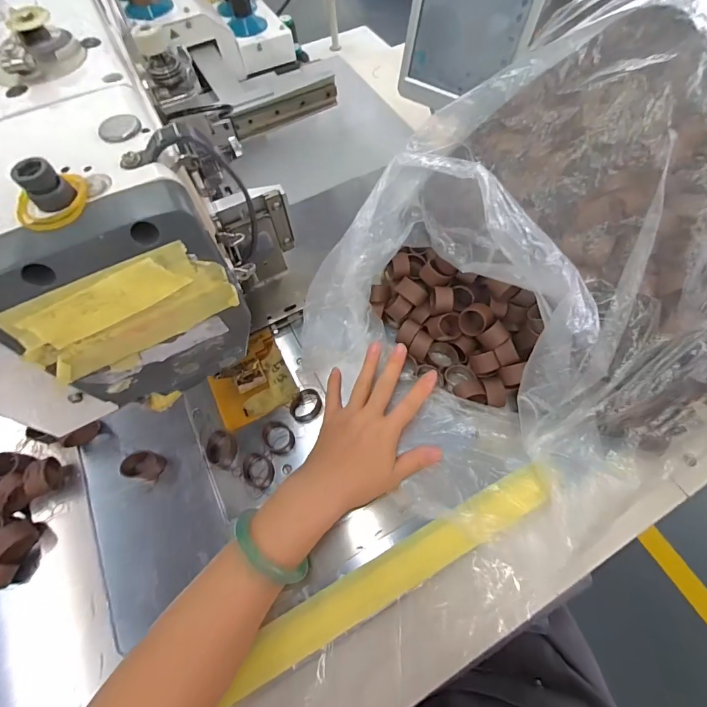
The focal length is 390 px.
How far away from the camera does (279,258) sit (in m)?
0.43

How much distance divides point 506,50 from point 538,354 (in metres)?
0.36

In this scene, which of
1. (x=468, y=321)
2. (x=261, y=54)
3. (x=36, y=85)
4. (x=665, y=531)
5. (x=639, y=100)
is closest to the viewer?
(x=36, y=85)

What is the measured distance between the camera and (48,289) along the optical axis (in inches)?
7.18

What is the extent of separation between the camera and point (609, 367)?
331mm

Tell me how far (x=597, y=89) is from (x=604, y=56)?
31 millimetres

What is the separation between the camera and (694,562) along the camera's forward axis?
975 millimetres

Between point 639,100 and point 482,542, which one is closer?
point 639,100

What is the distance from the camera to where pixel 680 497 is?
0.35 m

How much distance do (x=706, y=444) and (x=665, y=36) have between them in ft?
1.12

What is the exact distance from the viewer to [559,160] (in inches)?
12.30

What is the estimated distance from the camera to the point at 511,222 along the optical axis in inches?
10.58

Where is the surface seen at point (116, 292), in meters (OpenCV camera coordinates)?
(-0.118, -0.031, 0.197)

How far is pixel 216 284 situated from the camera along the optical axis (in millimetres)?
223

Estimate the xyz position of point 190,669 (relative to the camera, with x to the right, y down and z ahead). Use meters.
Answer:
(-0.103, 0.198, 0.267)

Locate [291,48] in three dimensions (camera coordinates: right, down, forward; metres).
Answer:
(-0.108, -0.530, 0.649)

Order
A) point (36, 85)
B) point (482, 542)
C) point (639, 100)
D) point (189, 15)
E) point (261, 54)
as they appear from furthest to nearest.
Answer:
point (261, 54)
point (189, 15)
point (482, 542)
point (639, 100)
point (36, 85)

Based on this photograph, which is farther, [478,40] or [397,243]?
[478,40]

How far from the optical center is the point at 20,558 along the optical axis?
1.158 ft

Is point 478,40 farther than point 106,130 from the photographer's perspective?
Yes

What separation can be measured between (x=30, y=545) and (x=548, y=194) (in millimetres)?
538

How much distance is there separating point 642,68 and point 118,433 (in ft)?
1.80

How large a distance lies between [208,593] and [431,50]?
59.4cm
